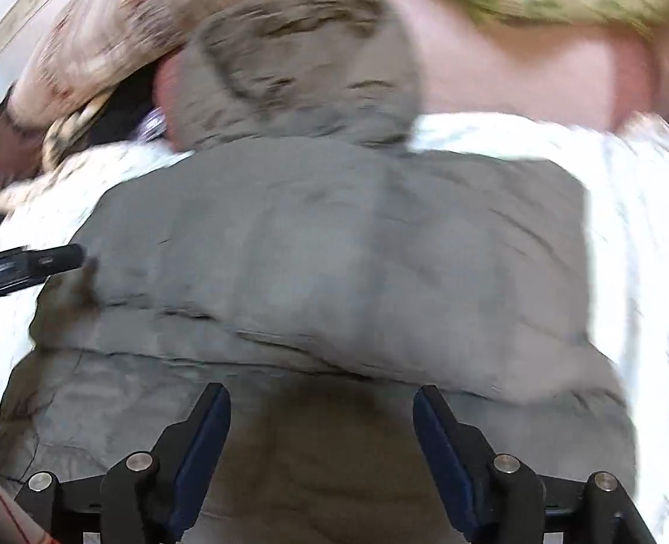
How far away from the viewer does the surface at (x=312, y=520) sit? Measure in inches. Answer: About 5.4in
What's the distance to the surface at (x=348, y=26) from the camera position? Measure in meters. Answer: About 0.358m
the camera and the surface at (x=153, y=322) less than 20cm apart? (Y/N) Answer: N
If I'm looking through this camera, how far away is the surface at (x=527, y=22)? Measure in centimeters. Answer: About 32.8cm
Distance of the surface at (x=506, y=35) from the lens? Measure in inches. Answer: About 13.6in
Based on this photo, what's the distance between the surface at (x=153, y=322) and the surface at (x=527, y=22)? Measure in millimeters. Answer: About 523mm
